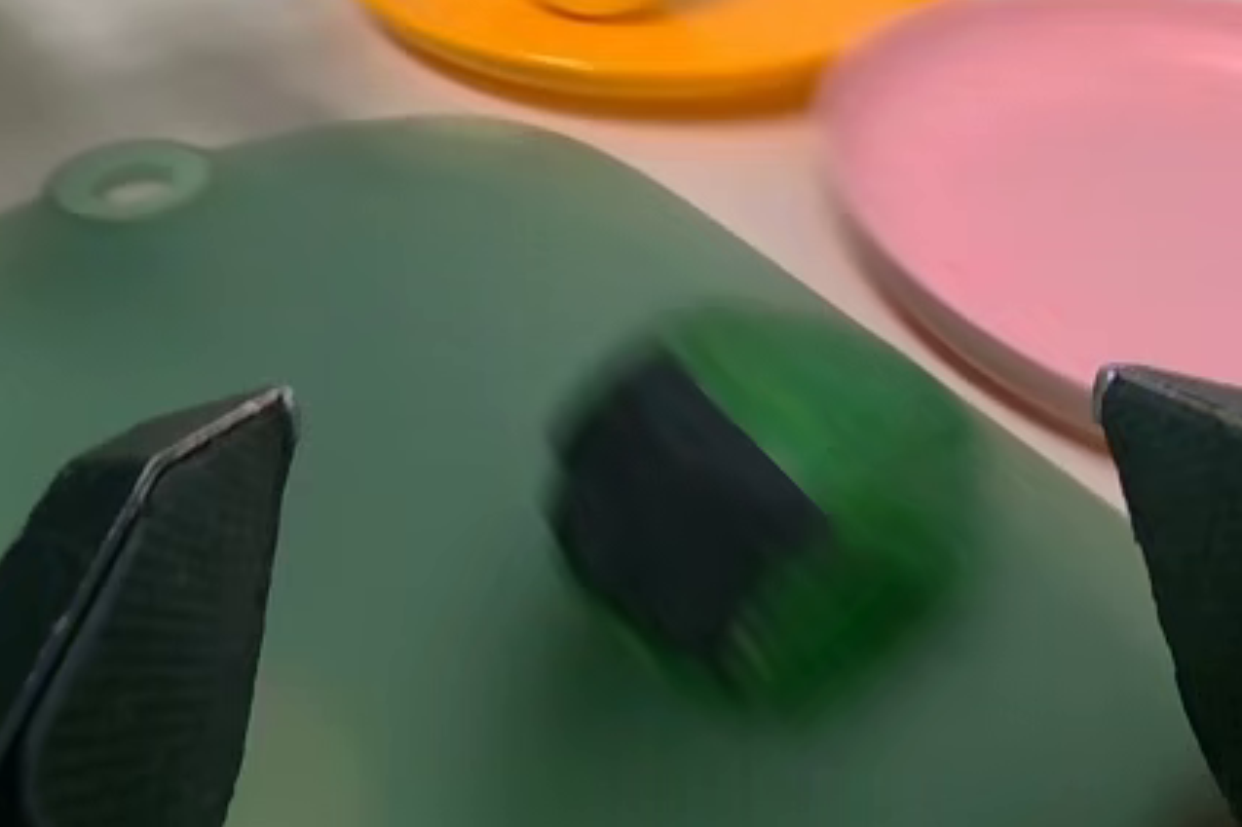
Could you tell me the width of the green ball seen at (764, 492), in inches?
Somewhere near 2.1 in.
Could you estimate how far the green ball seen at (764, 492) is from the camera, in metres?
Approximately 0.146 m.
